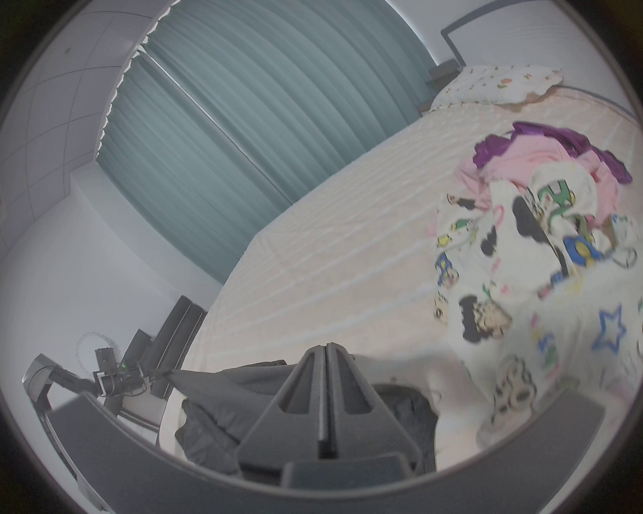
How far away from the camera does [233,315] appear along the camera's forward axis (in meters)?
0.55

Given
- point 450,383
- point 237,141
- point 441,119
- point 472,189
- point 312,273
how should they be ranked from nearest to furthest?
point 450,383 → point 472,189 → point 312,273 → point 441,119 → point 237,141

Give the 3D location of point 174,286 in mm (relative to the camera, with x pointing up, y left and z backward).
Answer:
(-368, 1854, -1770)

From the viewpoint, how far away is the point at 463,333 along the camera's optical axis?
0.12 metres

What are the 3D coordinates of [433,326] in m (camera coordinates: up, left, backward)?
(-0.077, -0.126, -0.166)

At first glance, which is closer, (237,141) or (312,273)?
(312,273)

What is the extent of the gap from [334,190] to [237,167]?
1119 mm

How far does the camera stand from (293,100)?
3.286 ft

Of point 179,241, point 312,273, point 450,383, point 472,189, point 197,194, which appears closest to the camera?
point 450,383

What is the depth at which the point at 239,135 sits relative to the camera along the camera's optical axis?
3.837ft

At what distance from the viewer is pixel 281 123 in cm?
111.5

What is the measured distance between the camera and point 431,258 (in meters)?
0.22

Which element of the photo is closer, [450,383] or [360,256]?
[450,383]

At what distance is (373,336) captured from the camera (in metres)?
0.21

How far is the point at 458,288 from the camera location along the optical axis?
0.452 feet

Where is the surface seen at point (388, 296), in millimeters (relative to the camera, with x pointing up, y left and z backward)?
(-56, -96, -234)

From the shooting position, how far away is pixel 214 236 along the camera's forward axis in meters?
1.86

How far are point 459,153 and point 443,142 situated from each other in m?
0.14

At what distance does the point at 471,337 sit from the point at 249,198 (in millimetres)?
1772

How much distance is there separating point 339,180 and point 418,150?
44.1 cm

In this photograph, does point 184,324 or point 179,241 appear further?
point 179,241

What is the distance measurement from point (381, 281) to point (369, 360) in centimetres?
11.9

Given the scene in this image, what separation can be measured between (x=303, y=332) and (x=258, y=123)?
1511mm
